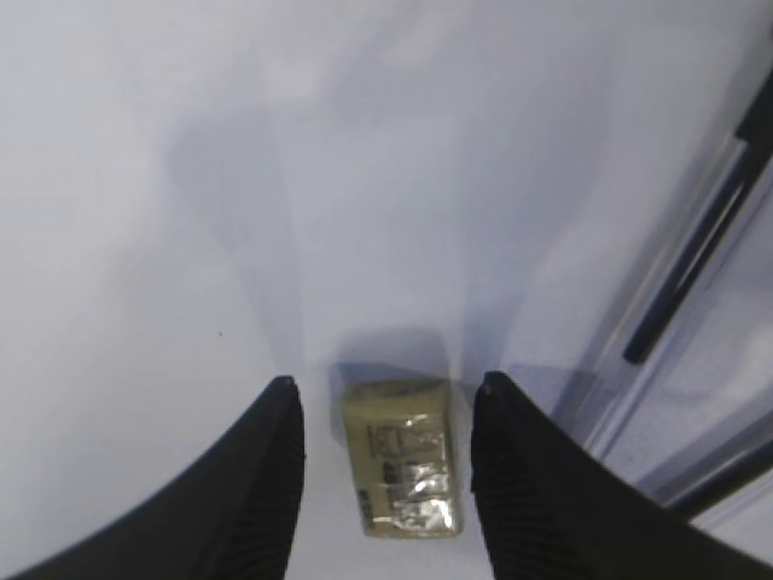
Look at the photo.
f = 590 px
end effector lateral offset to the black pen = right: 6 cm
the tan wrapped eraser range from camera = 12 cm
